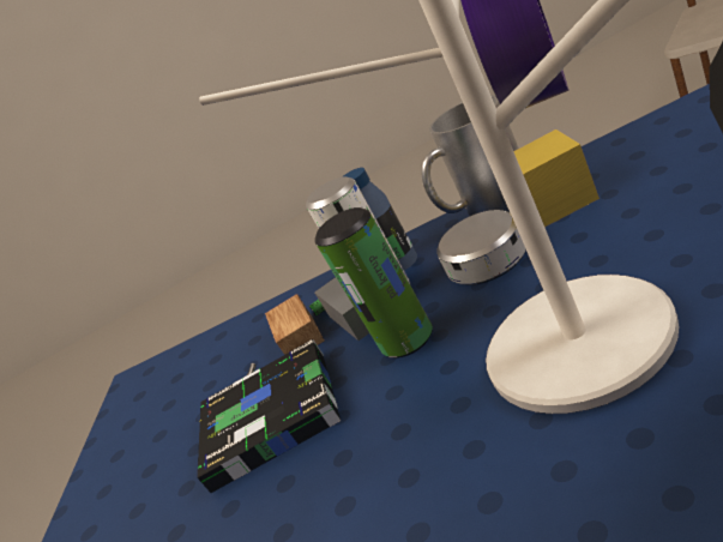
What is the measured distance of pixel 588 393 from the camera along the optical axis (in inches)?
17.82

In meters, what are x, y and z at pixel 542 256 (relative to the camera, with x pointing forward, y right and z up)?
(0.471, 0.125, 0.010)

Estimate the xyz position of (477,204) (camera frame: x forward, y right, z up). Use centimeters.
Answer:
(74.8, 12.7, 7.2)

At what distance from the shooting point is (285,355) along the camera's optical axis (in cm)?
67.9

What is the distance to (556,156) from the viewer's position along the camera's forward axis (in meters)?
0.659

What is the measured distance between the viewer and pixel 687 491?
1.227 ft

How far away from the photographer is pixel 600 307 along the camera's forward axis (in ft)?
1.707

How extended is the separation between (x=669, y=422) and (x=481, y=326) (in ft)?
0.678

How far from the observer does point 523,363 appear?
0.510 meters

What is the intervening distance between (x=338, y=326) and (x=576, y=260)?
0.253 meters

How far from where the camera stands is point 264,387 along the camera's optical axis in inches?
25.51

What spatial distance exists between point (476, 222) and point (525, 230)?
0.226m

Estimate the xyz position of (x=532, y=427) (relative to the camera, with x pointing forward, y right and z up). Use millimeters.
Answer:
(471, 119, -109)

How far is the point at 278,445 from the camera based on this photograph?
0.583 m

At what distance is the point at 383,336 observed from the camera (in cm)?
60.6
